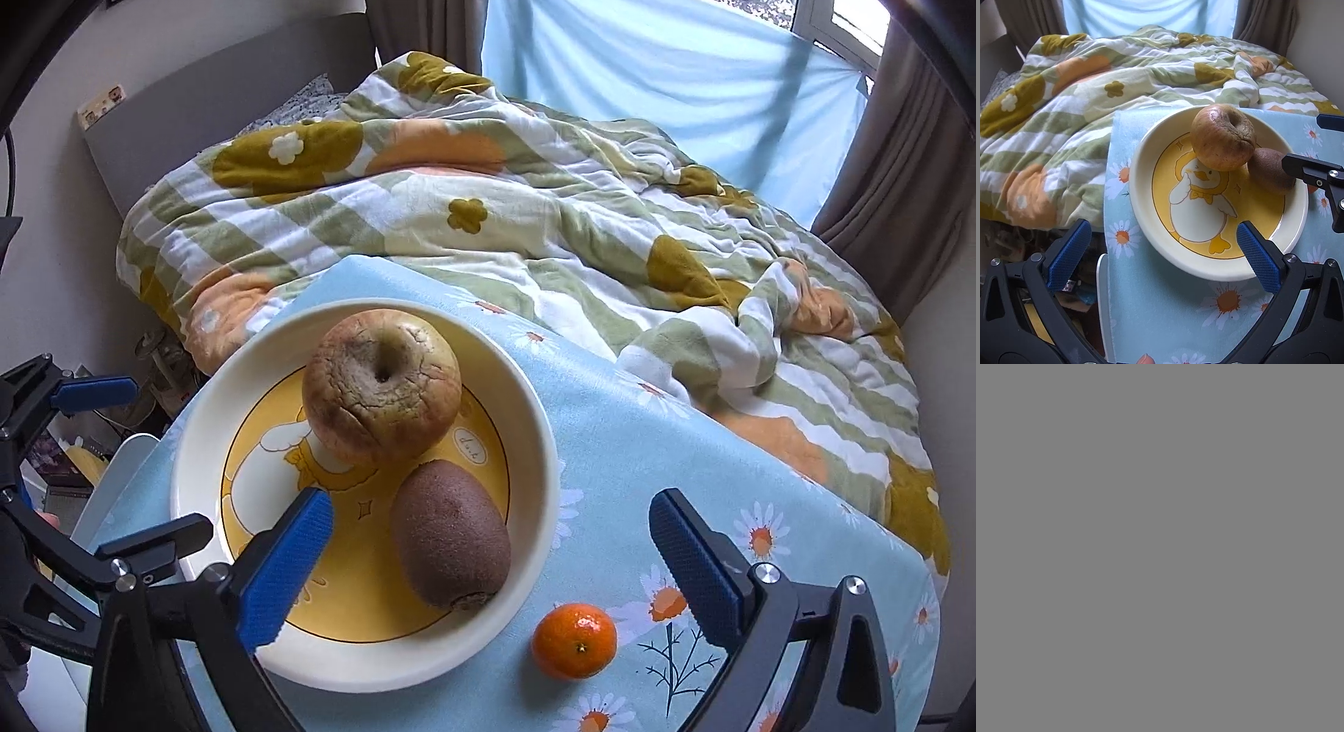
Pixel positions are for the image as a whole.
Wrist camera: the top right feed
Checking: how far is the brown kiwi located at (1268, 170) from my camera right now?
roughly 0.158 meters

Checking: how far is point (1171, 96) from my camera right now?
roughly 0.502 meters

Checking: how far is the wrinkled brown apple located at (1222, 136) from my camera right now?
roughly 0.140 meters

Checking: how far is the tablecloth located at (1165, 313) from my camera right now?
roughly 0.136 meters

